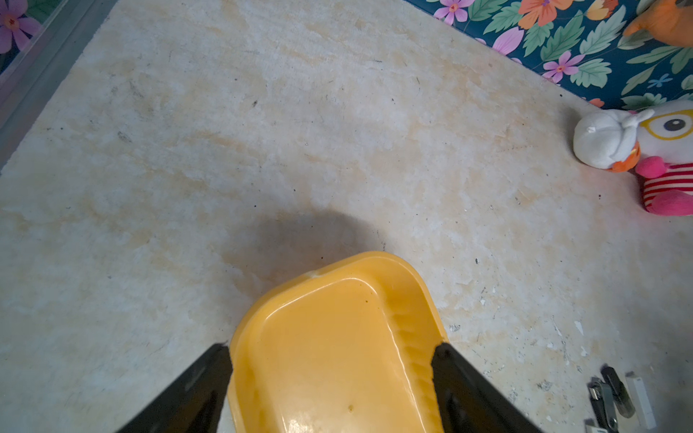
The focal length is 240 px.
Tell me the distance from the viewpoint to the point at (75, 123). (in metres)

0.22 m

the camera and the point at (300, 349) less than 0.5 m apart? (Y/N)

Y

If you stretched a string from the point at (239, 261) straight to the point at (300, 349), how long would it be? (in metres)

0.09 m

What is the depth value of the point at (500, 316)? (in metres)

0.30 m

Can you tell how far the point at (360, 228) is from the camera? (in metres)

0.27 m

hey which is further back, the point at (456, 283) or the point at (239, 261)

The point at (456, 283)

